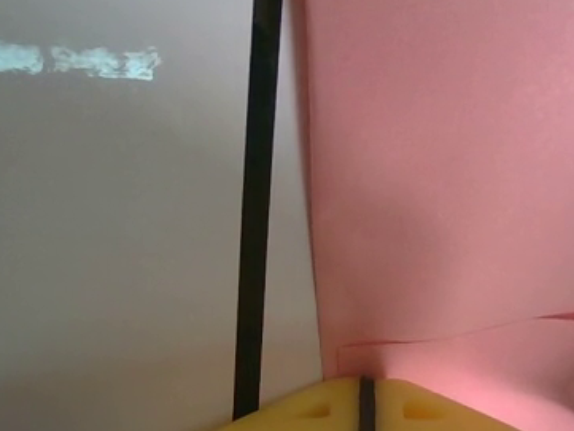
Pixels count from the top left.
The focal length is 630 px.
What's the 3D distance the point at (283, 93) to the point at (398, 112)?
0.015 metres
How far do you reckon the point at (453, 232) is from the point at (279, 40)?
0.036 metres
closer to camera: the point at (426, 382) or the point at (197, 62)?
The point at (197, 62)
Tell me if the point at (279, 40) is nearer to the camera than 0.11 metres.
Yep
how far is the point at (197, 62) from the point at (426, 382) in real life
0.058 metres
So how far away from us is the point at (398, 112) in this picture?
0.077 metres
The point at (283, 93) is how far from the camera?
0.073 metres
